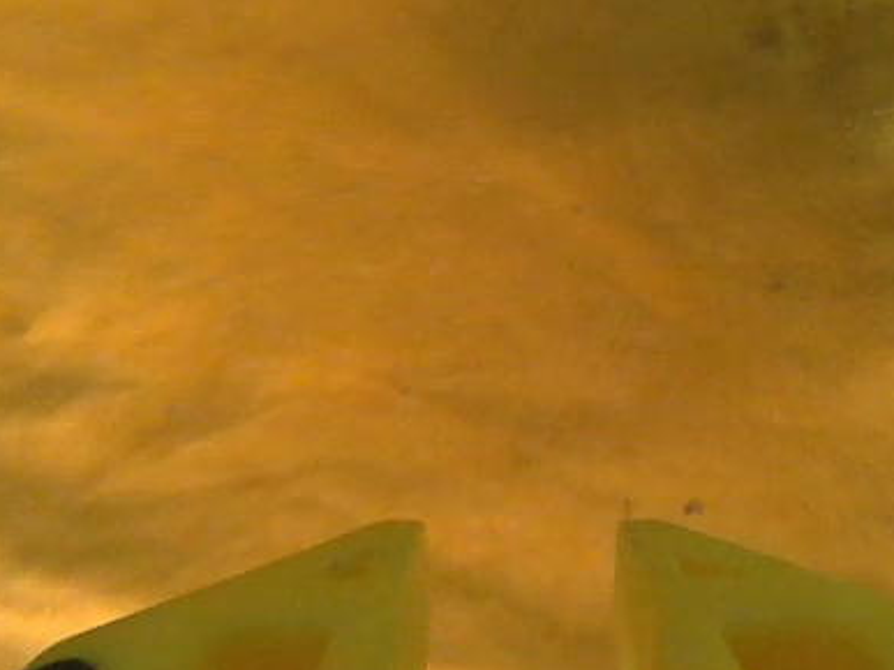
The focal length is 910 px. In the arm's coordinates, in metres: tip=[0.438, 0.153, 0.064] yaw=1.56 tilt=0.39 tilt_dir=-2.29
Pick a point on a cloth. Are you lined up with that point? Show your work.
Cloth: pixel (347, 98)
Going straight down, the gripper lands at: (619, 379)
Offset right in the picture ≈ -0.044 m
Offset up in the picture ≈ 0.044 m
Picture right, in the arm's axes = (cos(yaw), sin(yaw)) = (cos(1.56), sin(1.56)) = (0.011, 1.000)
Picture up, in the arm's axes = (-sin(yaw), cos(yaw)) = (-1.000, 0.011)
Move = offset right × picture right + offset up × picture up = -0.044 × (0.011, 1.000) + 0.044 × (-1.000, 0.011) = (-0.044, -0.044) m
New position = tip + move = (0.438, 0.153) + (-0.044, -0.044) = (0.394, 0.109) m
Length of the move = √((-0.044)² + (-0.044)²) = 0.062 m
Lined up (within 0.02 m)? 0.062 ≥ 0.02, so no
